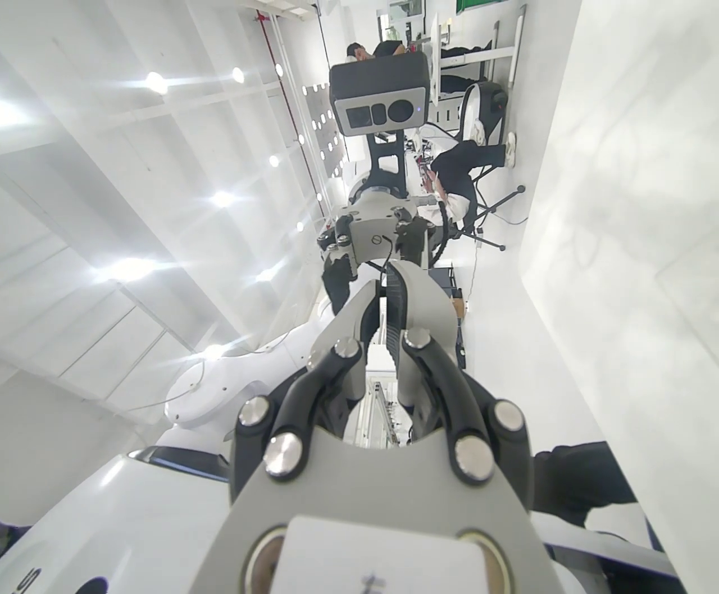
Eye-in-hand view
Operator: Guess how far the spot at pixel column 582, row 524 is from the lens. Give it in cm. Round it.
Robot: 67 centimeters
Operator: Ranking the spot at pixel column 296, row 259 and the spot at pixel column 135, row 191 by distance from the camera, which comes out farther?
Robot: The spot at pixel column 296, row 259
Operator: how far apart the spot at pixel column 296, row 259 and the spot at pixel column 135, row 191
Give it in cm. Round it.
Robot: 286 centimeters
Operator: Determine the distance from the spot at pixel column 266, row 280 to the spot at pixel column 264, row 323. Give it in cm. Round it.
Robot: 83 centimeters
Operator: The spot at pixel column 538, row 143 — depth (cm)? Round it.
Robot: 178 centimeters
